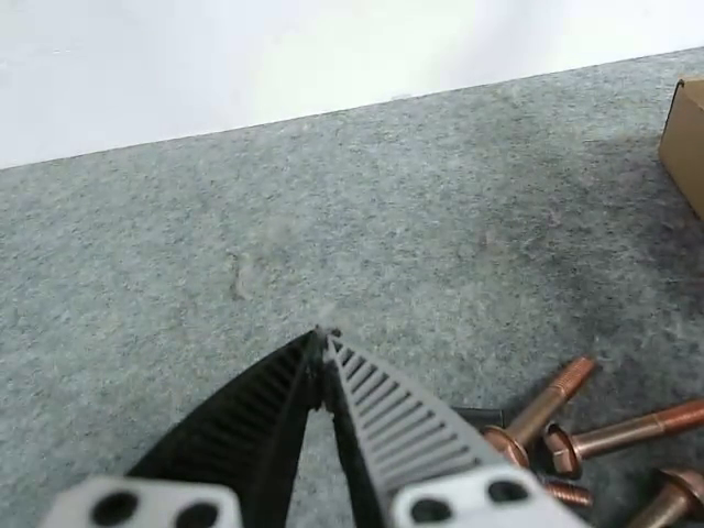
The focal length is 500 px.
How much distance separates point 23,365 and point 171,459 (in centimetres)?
25.6

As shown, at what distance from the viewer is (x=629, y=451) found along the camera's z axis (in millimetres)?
190

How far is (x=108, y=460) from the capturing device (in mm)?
229

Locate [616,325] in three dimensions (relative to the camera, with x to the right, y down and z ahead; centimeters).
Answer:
(12.3, 2.8, 23.2)

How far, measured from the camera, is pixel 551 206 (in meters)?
0.302

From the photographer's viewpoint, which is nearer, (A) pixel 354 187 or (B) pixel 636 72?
(A) pixel 354 187

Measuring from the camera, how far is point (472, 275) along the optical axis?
0.272m

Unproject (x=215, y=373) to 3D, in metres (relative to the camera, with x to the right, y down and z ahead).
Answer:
(-0.070, 0.055, 0.255)

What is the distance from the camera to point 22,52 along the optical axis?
0.413m

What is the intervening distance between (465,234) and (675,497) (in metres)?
0.168

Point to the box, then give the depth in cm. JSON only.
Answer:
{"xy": [688, 136], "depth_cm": 27.8}

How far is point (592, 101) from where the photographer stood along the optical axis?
15.01 inches

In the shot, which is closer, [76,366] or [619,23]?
[76,366]

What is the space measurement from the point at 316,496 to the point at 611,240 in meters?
0.202

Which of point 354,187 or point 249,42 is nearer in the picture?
point 354,187

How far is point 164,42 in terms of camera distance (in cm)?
40.9

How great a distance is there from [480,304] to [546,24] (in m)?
0.277

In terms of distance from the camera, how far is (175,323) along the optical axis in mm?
287
